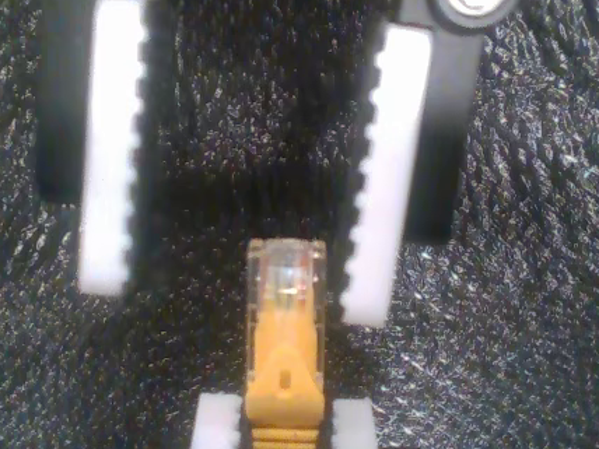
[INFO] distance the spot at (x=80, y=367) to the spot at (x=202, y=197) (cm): 9.7
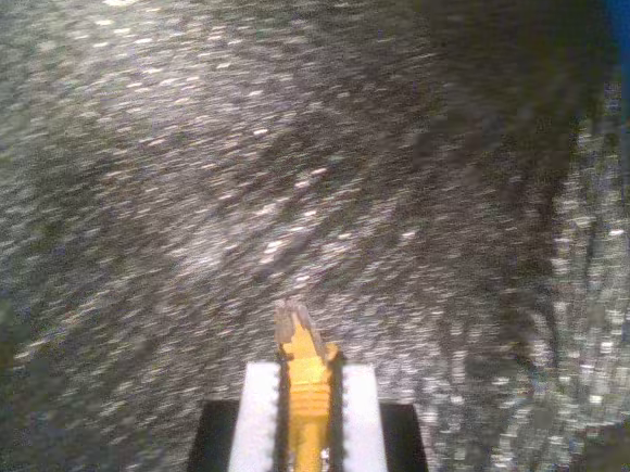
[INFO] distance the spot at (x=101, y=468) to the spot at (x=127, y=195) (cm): 11.2
